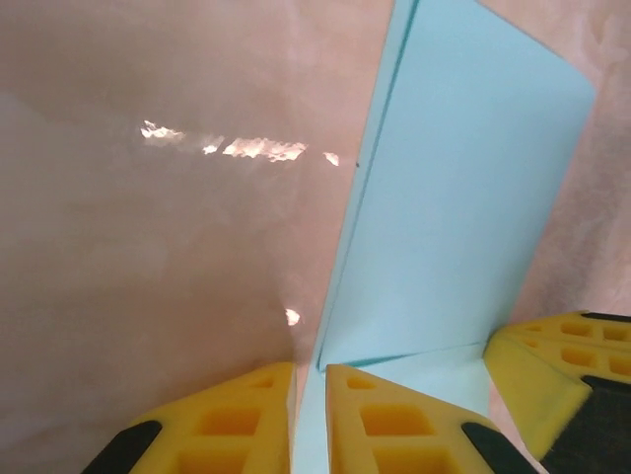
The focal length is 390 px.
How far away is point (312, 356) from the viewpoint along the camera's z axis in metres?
0.102

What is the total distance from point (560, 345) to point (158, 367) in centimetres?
12.7

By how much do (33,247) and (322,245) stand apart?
5.6 centimetres

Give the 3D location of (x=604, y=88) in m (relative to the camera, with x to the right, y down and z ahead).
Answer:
(0.110, -0.056, 0.142)

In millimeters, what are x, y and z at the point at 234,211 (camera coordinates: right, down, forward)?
(-15, -6, 77)

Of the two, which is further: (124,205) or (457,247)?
(457,247)

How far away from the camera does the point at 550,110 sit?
0.417 feet

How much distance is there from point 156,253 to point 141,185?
0.013 meters

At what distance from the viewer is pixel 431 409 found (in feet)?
0.226

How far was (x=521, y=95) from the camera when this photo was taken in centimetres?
11.6

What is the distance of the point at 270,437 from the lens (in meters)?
0.061

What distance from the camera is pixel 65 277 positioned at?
64 mm

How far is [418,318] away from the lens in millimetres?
123

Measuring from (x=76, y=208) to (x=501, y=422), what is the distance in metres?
0.205

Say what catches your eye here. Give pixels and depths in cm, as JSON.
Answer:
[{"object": "paper", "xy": [463, 197], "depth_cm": 11.6}]

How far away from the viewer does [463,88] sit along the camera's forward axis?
10.1cm

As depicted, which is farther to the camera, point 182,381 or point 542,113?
point 542,113

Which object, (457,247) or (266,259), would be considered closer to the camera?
(266,259)
